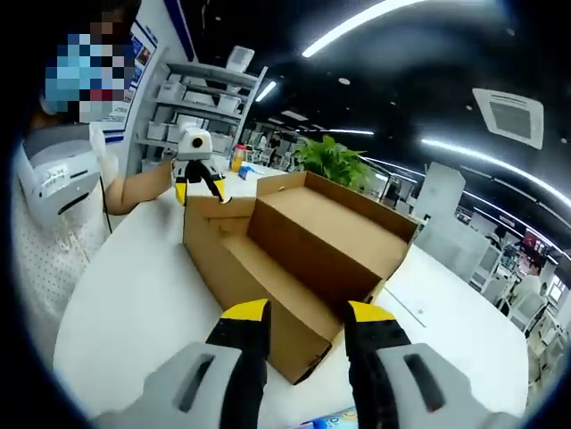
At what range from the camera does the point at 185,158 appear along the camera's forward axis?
0.317 metres

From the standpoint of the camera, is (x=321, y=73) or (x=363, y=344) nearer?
(x=363, y=344)

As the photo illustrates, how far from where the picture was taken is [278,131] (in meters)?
5.157

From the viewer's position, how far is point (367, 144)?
4824mm

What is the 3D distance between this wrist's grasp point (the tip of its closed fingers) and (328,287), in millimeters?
166

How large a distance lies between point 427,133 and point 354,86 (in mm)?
1793

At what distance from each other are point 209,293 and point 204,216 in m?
0.136

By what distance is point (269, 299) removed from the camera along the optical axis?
0.478 ft

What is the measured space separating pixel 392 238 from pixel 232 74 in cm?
262.3

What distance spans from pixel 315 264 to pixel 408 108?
139.21 inches

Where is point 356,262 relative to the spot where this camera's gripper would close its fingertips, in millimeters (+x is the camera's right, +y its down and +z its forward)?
(68, 7, 126)

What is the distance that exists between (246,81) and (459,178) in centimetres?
562.1

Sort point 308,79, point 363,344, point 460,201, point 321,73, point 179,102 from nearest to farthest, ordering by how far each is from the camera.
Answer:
point 363,344 → point 179,102 → point 321,73 → point 308,79 → point 460,201

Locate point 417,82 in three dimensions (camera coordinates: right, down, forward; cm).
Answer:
(160.9, -187.2, 170.6)

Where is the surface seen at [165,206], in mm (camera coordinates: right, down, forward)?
(-337, -28, 380)

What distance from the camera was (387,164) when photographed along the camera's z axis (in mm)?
4695

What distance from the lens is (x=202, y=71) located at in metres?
1.689

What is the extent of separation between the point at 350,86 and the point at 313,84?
84.3 cm

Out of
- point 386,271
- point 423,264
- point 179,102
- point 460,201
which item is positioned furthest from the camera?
point 460,201

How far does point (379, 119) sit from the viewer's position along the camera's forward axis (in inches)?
139.03

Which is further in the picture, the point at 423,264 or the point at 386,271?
the point at 423,264

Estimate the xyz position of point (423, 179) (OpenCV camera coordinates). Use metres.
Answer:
(3.506, -1.116, 4.473)

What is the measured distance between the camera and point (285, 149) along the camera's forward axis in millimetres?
5320

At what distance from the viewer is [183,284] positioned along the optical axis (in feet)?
0.696

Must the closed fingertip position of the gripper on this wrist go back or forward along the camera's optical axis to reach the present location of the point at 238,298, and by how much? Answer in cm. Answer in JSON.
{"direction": "forward", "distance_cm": 5.1}

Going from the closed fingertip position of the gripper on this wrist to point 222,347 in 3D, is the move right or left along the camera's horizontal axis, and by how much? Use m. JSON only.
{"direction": "left", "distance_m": 0.041}

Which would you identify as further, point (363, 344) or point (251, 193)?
point (251, 193)
